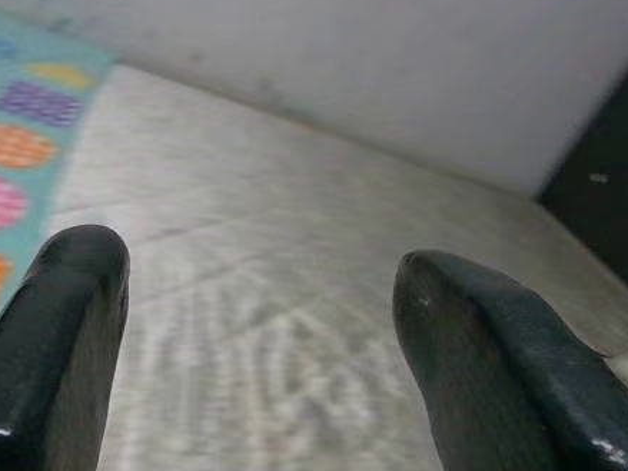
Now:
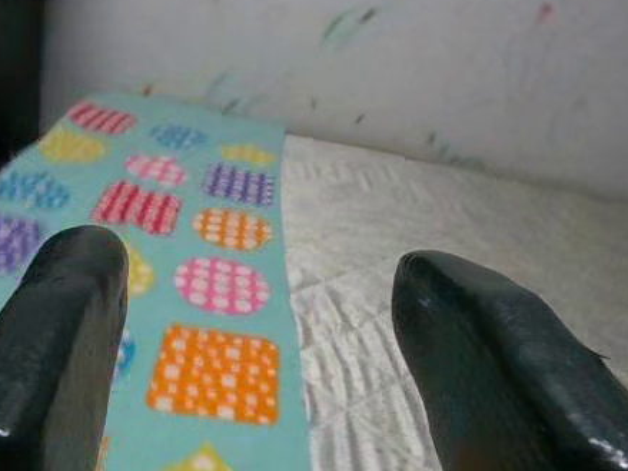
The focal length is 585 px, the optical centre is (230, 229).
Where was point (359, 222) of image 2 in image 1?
[159, 156]
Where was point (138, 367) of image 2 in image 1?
out of view
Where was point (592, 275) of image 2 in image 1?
[376, 229]
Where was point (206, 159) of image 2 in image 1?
[9, 73]
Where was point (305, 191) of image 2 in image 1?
[112, 119]
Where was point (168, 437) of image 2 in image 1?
out of view
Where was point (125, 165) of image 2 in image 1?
out of view
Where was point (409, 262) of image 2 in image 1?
on the gripper
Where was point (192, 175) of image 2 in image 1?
out of view
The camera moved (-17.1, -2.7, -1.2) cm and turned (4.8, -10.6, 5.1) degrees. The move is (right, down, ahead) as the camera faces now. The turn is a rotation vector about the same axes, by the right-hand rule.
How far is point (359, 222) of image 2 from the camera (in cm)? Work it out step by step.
Match in image 1: (159, 156)
Lens distortion: small
Corrected for the turn = (159, 156) rotated by (-4.8, 10.6, -5.1) degrees = (264, 207)
Disparity in x = 264 − 359 = -95 px
Pixels from centre = 264 − 230 = 34 px
Depth = (focal length × move right − pixels from centre × move ahead) / disparity = (585 × (-17.1) − 34 × (-1.2)) / (-95) = (-10003.5 − (-40.8)) / (-95) = -9962.7 / (-95) = 104.9 cm
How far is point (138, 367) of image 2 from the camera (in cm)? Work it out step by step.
Match in image 1: out of view, so can't triangulate
Depth ≈ 61.2 cm
